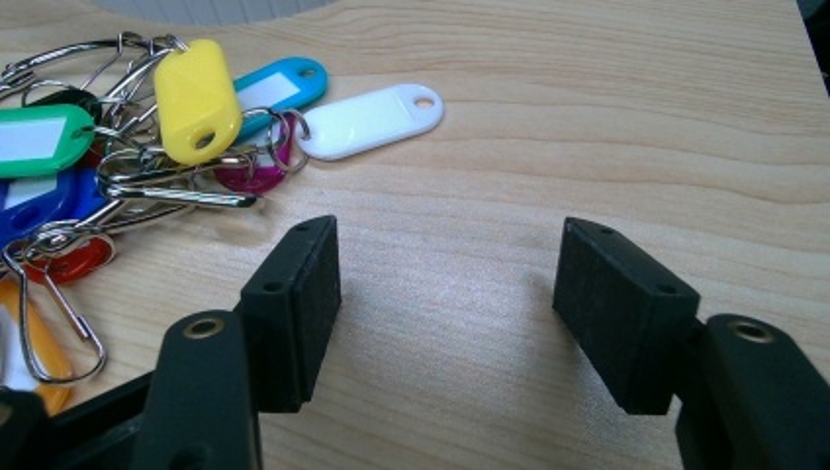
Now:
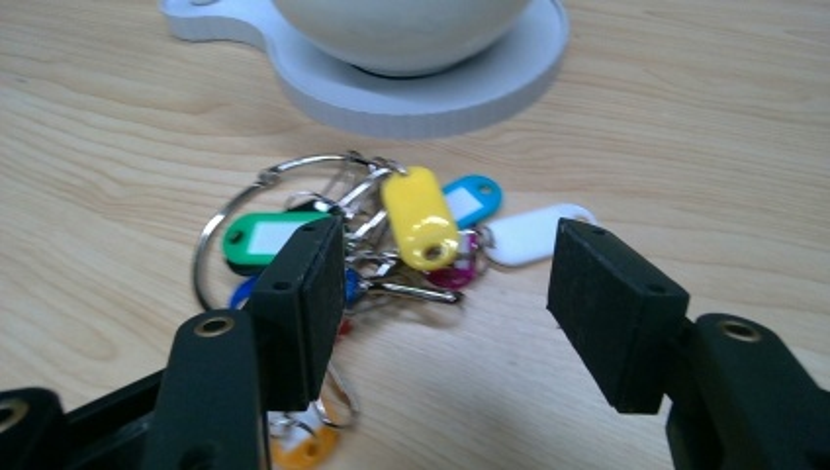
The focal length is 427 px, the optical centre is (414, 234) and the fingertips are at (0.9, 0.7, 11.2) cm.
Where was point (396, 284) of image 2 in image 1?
[164, 189]
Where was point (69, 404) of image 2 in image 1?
out of view
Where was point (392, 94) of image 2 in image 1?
out of view
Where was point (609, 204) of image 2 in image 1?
[460, 83]
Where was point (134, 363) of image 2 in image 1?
out of view
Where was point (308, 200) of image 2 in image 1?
[55, 92]
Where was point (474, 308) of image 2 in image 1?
[281, 214]
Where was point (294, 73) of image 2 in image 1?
out of view
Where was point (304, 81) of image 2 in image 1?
out of view
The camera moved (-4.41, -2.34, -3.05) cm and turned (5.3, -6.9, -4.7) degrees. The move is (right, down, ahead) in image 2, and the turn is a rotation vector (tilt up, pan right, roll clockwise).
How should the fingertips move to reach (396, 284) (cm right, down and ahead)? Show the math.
Match in image 1: (164, 189)
Lens distortion: small
Without the rotation = (164, 189) rotated by (-5.3, 6.9, 4.7) degrees = (233, 213)
Disparity in x = 233 - 396 = -163 px
Pixels from centre = 233 - 414 = -181 px
Depth = (focal length × move right - pixels from centre × move ahead) / disparity = (427 × (-4.41) - (-181) × (-3.05)) / (-163) = (-1883.07 - 552.05) / (-163) = -2435.12 / (-163) = 14.9 cm
Right of the camera = (x - centre x) × depth / focal length = (396 - 414) × 14.9 / 427 = -0.6 cm
Down from the camera = (y - centre y) × depth / focal length = (284 - 234) × 14.9 / 427 = 1.7 cm
From the fingertips = (right, down, depth) - fingertips = (-0.6, 1.7, 14.9) - (0.9, 0.7, 11.2) = (-1.5, 1.0, 3.7) cm
Between the fingers? no
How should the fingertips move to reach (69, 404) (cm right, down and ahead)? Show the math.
Match in image 1: out of view, so can't triangulate
Depth by eye ≈ 14.1 cm
Right of the camera = (x - centre x) × depth / focal length = (69 - 414) × 14.1 / 427 = -11.4 cm
Down from the camera = (y - centre y) × depth / focal length = (404 - 234) × 14.1 / 427 = 5.6 cm
From the fingertips = (right, down, depth) - fingertips = (-11.4, 5.6, 14.1) - (0.9, 0.7, 11.2) = (-12.3, 4.9, 2.9) cm
Between the fingers? no
